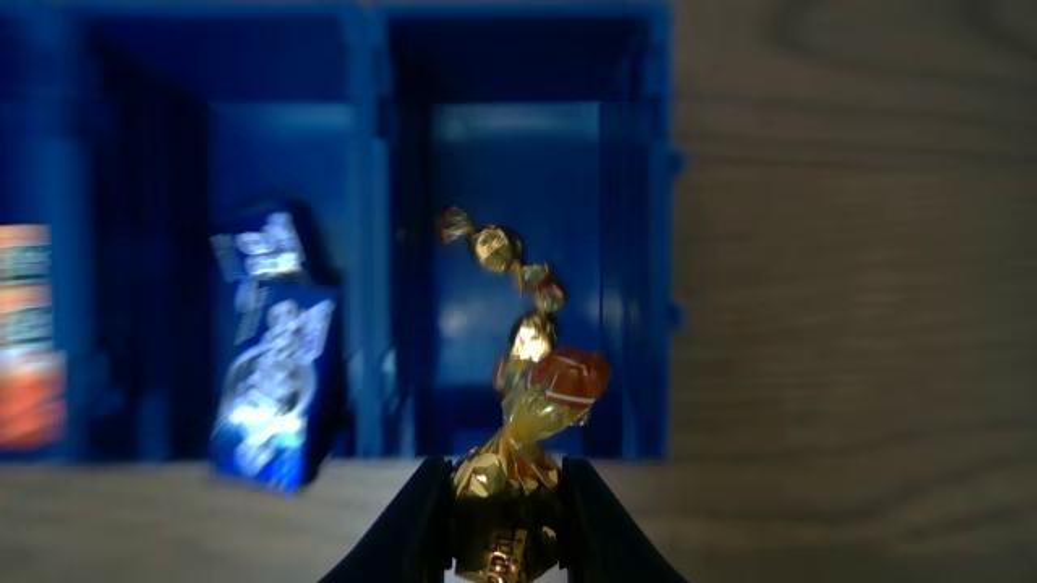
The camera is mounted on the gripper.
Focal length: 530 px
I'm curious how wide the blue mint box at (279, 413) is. Around 4.3cm.
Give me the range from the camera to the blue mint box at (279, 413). Around 19.9cm.
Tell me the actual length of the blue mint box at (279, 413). Around 7.7cm.
